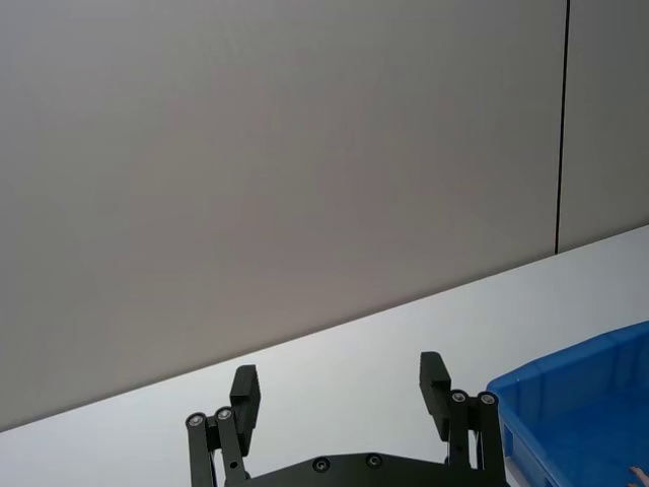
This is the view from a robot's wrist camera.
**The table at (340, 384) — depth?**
Approximately 46.0cm

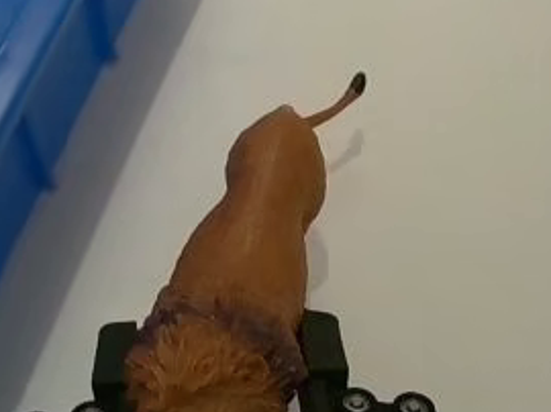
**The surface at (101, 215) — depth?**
Approximately 23.2cm

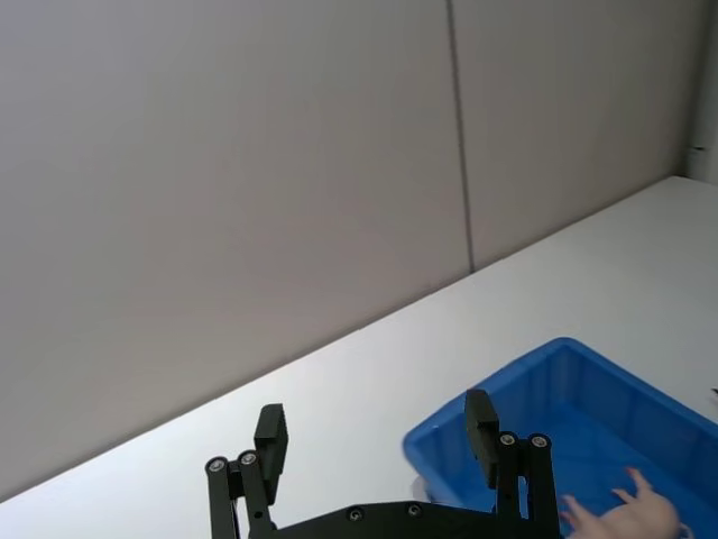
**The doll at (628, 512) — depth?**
Approximately 28.6cm

